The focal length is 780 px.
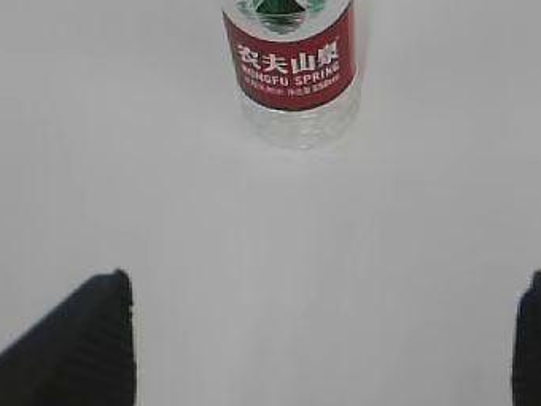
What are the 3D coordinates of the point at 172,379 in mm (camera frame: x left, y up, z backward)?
(42, -77, -356)

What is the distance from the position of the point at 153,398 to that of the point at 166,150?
13.4cm

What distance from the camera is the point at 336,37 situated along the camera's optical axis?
1.164ft

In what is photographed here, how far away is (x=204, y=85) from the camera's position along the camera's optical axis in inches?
17.66

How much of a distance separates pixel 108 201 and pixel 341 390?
6.12 inches

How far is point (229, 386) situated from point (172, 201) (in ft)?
0.338

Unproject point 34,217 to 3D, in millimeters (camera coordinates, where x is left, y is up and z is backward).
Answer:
(120, -7, -411)

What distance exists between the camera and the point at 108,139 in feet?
1.423

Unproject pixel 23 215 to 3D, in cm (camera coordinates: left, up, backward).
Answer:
(12.6, -0.6, -41.2)

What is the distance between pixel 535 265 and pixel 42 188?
0.829 ft

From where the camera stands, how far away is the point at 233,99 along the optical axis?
441mm

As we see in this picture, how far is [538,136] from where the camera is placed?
15.88 inches

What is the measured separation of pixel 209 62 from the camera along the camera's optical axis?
1.503ft

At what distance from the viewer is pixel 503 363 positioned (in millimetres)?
341

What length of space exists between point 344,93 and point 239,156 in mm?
68

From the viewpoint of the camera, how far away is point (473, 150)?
40.3 centimetres

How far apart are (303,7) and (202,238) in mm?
128

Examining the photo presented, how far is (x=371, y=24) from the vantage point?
1.515 feet
